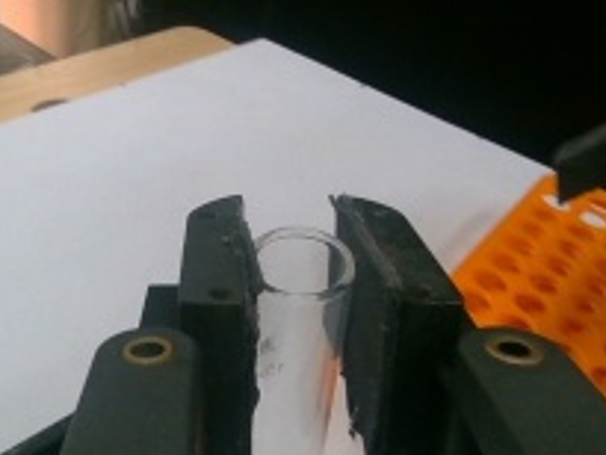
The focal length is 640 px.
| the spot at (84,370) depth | 297 mm |
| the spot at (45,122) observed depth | 468 mm |
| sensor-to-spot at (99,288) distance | 343 mm |
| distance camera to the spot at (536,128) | 1151 mm |
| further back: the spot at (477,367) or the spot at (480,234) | the spot at (480,234) |
